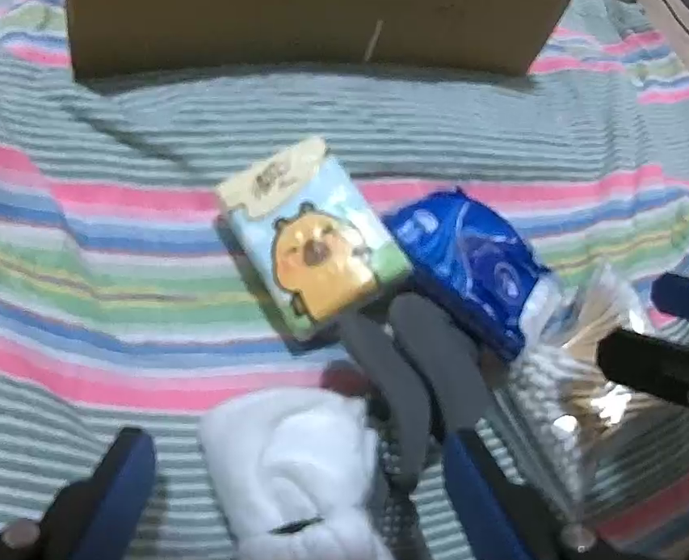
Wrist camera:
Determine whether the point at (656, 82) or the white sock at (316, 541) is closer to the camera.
The white sock at (316, 541)
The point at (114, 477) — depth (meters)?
0.085 meters
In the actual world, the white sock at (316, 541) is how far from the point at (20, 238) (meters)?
0.140 meters
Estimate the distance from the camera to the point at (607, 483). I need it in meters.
0.181 meters
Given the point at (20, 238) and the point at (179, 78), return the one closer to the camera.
The point at (20, 238)
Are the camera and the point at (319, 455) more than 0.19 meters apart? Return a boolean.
False
